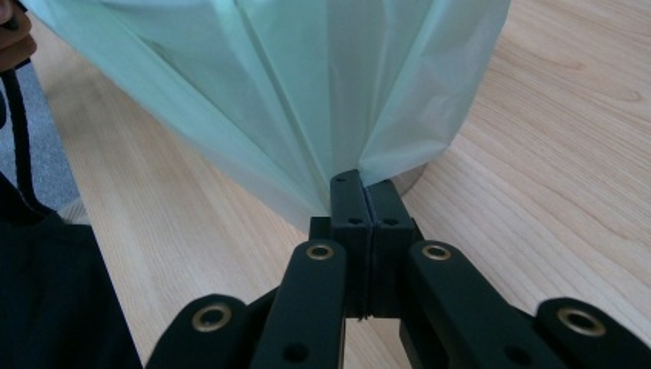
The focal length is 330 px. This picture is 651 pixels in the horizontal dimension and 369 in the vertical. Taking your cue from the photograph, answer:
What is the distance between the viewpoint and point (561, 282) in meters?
0.18

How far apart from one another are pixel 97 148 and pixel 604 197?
1.201ft

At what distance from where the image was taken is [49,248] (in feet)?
0.88

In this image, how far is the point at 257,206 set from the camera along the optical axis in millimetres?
227

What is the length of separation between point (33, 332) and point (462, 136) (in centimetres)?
32.4

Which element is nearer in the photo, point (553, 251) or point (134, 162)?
point (553, 251)

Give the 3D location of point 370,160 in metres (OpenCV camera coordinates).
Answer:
(0.017, -0.009, 0.124)

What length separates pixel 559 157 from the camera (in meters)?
0.21

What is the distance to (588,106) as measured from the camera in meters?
0.23

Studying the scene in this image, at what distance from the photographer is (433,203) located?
0.21m

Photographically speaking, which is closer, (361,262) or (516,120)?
(361,262)

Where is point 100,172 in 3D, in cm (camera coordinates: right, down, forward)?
(-17.8, -0.9, 26.4)

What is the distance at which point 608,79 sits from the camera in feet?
0.77

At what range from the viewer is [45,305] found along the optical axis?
9.37 inches

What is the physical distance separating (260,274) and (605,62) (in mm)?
285

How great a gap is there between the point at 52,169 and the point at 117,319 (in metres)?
1.18

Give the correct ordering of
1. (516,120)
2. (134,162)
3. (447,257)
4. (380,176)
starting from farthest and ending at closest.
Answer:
(134,162) > (516,120) > (380,176) > (447,257)
